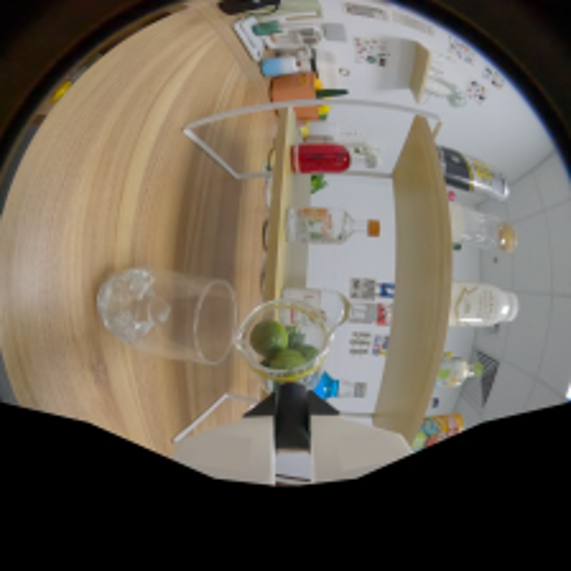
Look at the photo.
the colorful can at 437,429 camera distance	7.3 inches
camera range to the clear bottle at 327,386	8.6 inches
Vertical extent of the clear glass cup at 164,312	5.3 inches
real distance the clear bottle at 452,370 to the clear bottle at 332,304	6.5 inches
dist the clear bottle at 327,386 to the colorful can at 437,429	6.7 inches
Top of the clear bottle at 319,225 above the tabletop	9.8 inches
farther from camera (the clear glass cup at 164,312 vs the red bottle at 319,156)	The red bottle
